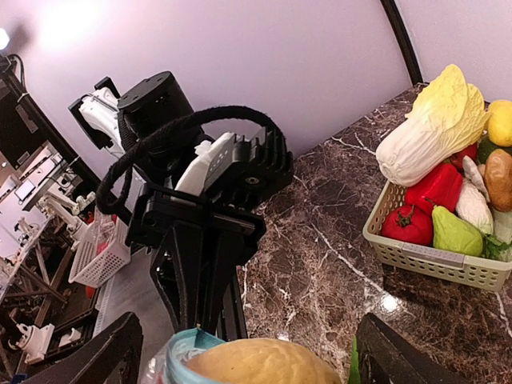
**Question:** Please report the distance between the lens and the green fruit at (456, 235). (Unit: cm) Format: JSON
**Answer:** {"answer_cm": 26.2}

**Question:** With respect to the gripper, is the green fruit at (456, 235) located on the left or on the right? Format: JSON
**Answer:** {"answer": "right"}

